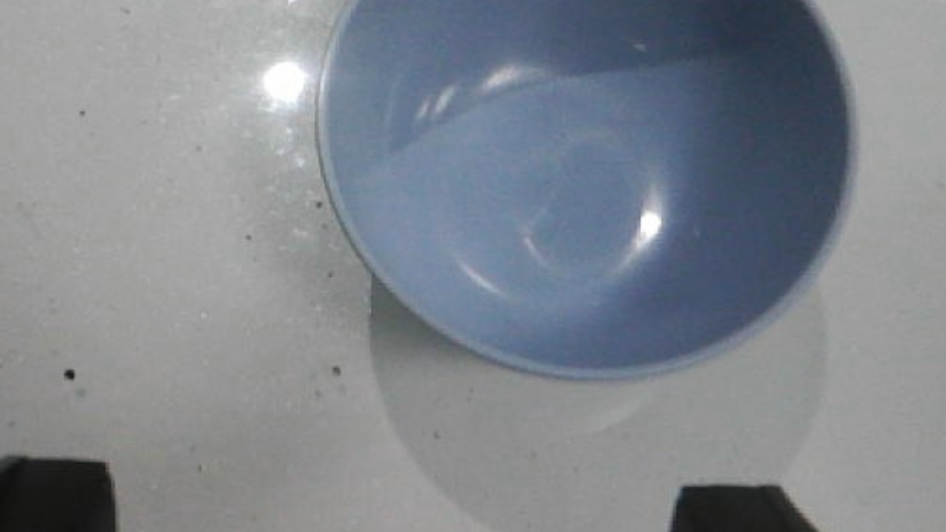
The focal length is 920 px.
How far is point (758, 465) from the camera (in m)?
0.27
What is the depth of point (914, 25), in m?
0.30
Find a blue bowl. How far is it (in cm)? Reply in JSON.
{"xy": [585, 149], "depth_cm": 29.1}
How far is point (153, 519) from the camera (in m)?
0.26
